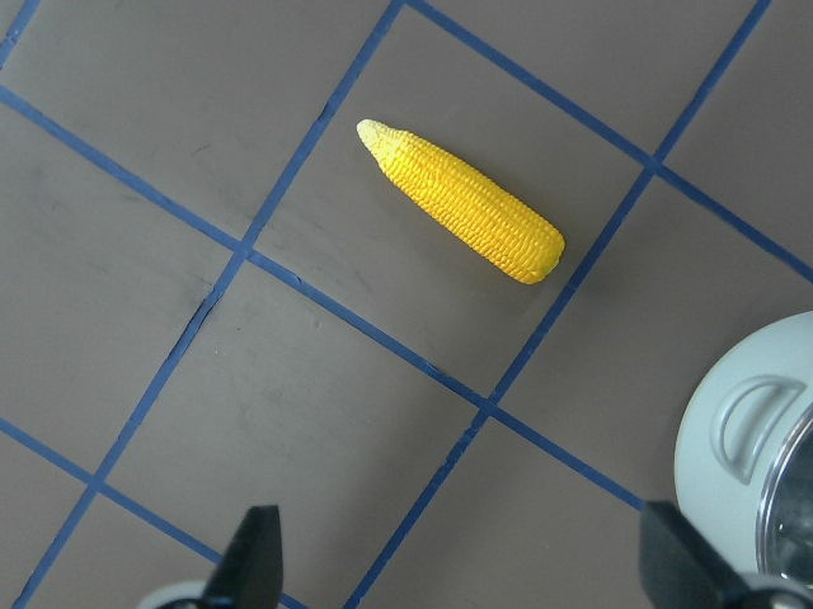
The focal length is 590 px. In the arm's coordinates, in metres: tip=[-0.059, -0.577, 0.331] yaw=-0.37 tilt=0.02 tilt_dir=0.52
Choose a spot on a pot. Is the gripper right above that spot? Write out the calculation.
Pot: pixel (743, 449)
Going straight down, the gripper lands at: (421, 339)
Offset right in the picture ~ 0.206 m
Offset up in the picture ~ -0.058 m
Picture right, in the arm's axes = (cos(yaw), sin(yaw)) = (cos(-0.37), sin(-0.37)) = (0.932, -0.362)
Picture up, in the arm's axes = (-sin(yaw), cos(yaw)) = (0.362, 0.932)
Move = offset right * picture right + offset up * picture up = 0.206 * (0.932, -0.362) + (-0.058) * (0.362, 0.932) = (0.171, -0.129) m
Goal = tip + move = (-0.059, -0.577) + (0.171, -0.129) = (0.112, -0.706) m
Length of the move = sqrt(0.171**2 + (-0.129)**2) = 0.214 m
Lined up (within 0.02 m)? 0.214 >= 0.02, so no
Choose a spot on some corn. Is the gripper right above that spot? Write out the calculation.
Corn: pixel (480, 215)
Going straight down, the gripper lands at: (421, 339)
Offset right in the picture ~ 0.043 m
Offset up in the picture ~ 0.099 m
Picture right, in the arm's axes = (cos(yaw), sin(yaw)) = (cos(-0.37), sin(-0.37)) = (0.932, -0.362)
Picture up, in the arm's axes = (-sin(yaw), cos(yaw)) = (0.362, 0.932)
Move = offset right * picture right + offset up * picture up = 0.043 * (0.932, -0.362) + 0.099 * (0.362, 0.932) = (0.076, 0.077) m
Goal = tip + move = (-0.059, -0.577) + (0.076, 0.077) = (0.017, -0.500) m
Length of the move = sqrt(0.076**2 + 0.077**2) = 0.108 m
Lined up (within 0.02 m)? 0.108 >= 0.02, so no
